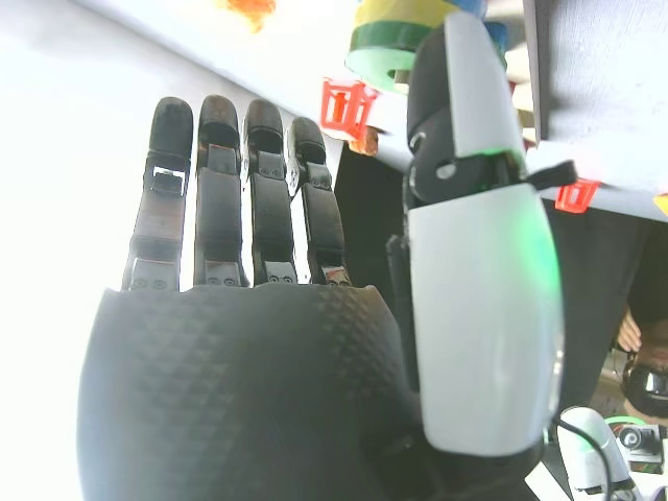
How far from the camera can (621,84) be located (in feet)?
0.527

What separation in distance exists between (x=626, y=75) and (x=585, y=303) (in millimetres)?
763

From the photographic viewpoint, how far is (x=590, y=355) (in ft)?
2.544

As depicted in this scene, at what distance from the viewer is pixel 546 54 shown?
15.2cm

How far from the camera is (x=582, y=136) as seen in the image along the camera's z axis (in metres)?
0.249

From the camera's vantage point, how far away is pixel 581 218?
2.327 feet

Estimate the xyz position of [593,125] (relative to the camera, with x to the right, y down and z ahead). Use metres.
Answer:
(0.180, -0.094, 0.223)

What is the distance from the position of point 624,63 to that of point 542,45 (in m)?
0.038

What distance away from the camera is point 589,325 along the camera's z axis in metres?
0.760

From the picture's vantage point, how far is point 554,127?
24.7 cm

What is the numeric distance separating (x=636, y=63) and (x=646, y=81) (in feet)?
0.067

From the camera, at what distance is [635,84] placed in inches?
6.22

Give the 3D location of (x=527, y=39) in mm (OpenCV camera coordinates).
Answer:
(81, -94, 135)

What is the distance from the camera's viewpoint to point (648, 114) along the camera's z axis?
0.186 metres

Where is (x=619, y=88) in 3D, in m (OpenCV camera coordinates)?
(0.149, -0.091, 0.166)
